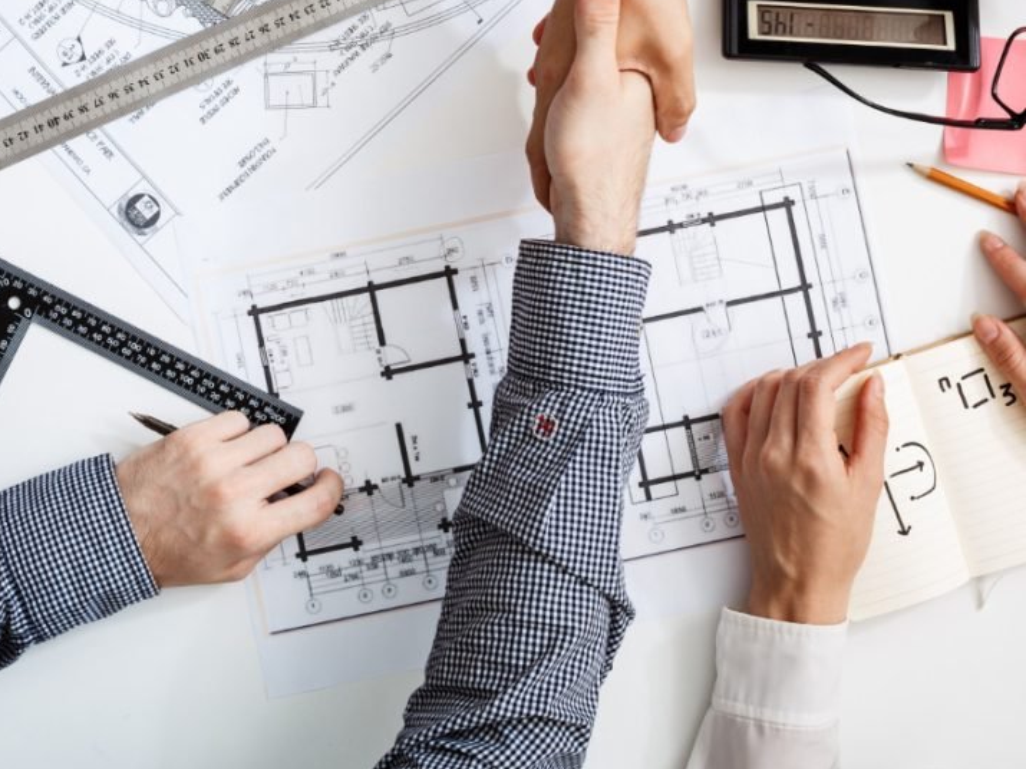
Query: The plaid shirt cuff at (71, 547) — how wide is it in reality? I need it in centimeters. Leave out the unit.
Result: 8.9
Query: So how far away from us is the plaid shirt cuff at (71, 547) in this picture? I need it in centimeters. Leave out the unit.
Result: 95.6
